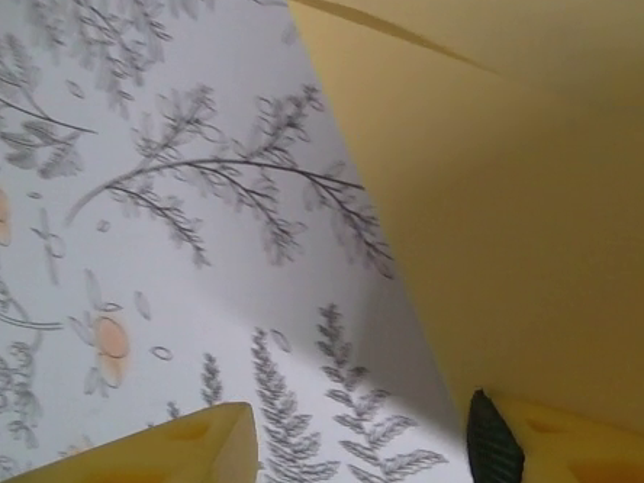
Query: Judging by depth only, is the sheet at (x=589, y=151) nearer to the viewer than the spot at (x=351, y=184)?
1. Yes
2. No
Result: 1
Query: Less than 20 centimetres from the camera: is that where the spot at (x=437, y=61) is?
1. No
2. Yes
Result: 2
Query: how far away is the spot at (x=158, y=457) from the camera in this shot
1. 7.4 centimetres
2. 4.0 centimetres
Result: 1
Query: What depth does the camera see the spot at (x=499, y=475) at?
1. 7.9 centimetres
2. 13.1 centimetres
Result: 1
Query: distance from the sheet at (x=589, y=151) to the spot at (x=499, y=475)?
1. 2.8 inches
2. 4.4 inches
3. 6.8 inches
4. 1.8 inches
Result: 4
